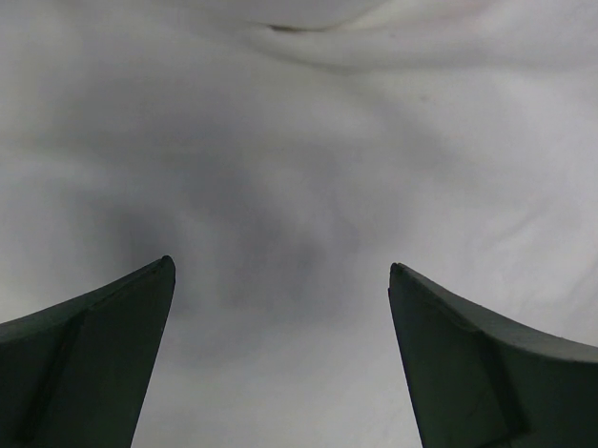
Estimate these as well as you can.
**Question:** How much distance separates the camera from the point at (x=76, y=389)?
**Answer:** Close to 0.084 metres.

**Question:** How much distance separates the camera from the point at (x=299, y=385)?
**Answer:** Close to 0.219 metres.

**Question:** How much distance separates the camera from the point at (x=385, y=100)?
**Answer:** Close to 0.159 metres.

**Question:** How much distance separates the camera from the point at (x=328, y=213)?
**Answer:** Close to 0.174 metres.

**Question:** How much distance separates the camera from the point at (x=48, y=406)?
**Answer:** Close to 0.074 metres.

